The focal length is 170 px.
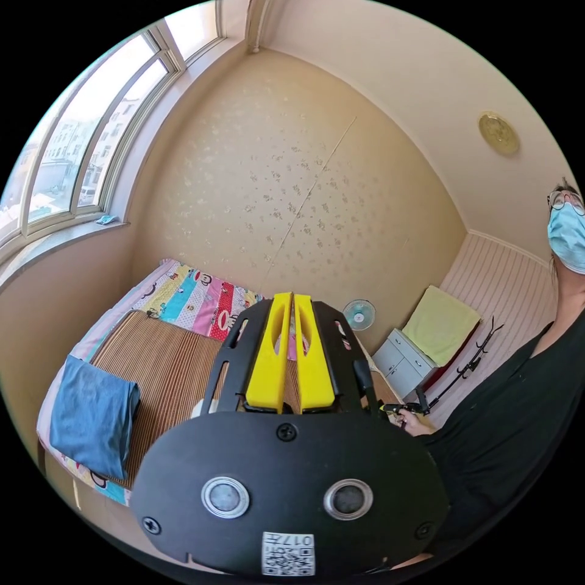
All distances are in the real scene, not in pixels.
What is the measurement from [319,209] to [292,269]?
0.726 meters

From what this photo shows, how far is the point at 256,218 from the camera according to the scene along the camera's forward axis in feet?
5.271

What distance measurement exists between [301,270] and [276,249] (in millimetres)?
396

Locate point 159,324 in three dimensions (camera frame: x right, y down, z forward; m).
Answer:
(-0.859, 0.167, 0.875)

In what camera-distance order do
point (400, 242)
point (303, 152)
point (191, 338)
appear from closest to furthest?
point (191, 338), point (303, 152), point (400, 242)

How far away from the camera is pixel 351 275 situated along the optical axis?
2178 mm

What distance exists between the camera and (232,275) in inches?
71.28

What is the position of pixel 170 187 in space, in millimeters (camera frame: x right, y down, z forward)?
(-1260, -1107, 1235)

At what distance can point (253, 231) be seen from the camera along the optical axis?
1.661 m

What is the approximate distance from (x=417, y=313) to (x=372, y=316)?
1363 mm

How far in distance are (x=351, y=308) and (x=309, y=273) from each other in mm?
662

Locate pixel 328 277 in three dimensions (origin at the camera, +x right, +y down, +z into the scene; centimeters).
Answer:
(41.8, -25.5, 211.0)

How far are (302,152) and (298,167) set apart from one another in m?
0.173

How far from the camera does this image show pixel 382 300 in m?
2.487

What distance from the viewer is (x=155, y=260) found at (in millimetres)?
1505

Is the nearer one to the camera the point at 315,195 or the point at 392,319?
the point at 315,195

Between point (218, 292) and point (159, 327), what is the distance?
765 mm

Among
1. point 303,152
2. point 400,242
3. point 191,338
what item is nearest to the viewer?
point 191,338

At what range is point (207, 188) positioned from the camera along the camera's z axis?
4.436 ft

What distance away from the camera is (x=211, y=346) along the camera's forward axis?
39.05 inches

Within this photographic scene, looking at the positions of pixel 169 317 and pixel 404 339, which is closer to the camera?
pixel 169 317

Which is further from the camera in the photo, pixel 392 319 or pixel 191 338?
pixel 392 319

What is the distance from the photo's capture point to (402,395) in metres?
2.099
